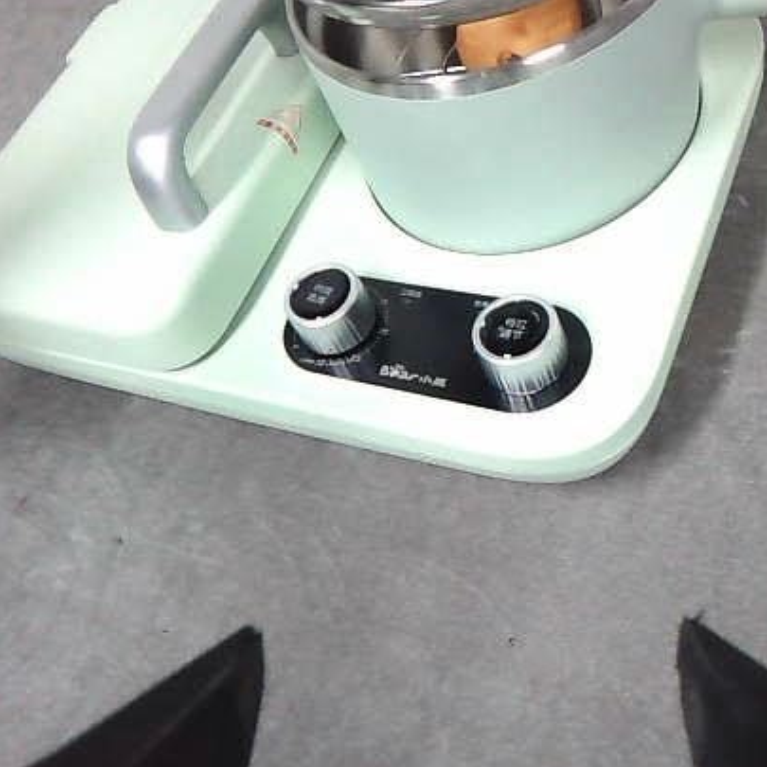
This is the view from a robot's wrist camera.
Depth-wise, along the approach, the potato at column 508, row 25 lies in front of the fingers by 8 inches.
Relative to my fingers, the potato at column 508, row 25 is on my right.
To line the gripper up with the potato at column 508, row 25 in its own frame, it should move 1 inch right and 4 inches up.
